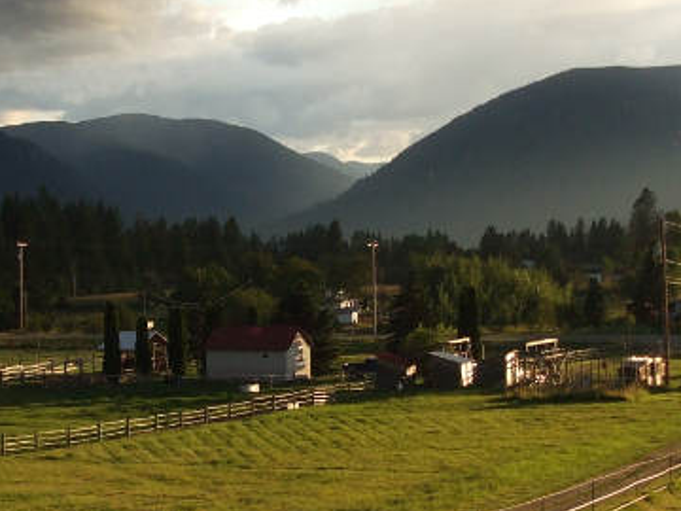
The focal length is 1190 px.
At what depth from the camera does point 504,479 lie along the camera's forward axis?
48820 millimetres

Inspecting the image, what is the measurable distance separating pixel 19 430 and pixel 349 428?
1799cm

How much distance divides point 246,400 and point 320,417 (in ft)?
25.1

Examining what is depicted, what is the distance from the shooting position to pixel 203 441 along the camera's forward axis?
197ft

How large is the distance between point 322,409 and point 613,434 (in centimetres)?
1897

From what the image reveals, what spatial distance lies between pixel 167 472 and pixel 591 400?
3943 cm

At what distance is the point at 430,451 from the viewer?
56.9m

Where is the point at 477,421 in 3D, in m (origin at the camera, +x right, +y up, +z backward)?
(7.86, -9.61, -69.14)

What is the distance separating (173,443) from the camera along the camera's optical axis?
5890cm

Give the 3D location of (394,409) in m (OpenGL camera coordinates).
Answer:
(3.35, -9.73, -74.80)

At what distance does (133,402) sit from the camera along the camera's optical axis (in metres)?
77.3

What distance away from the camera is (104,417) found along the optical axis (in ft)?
228

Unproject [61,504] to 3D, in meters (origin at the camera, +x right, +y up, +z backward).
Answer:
(-10.08, -9.01, -41.84)

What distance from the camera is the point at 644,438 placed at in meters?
62.8

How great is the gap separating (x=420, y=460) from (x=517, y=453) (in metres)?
5.25

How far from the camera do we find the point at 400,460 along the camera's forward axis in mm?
53935

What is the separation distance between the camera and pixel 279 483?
47.7 meters
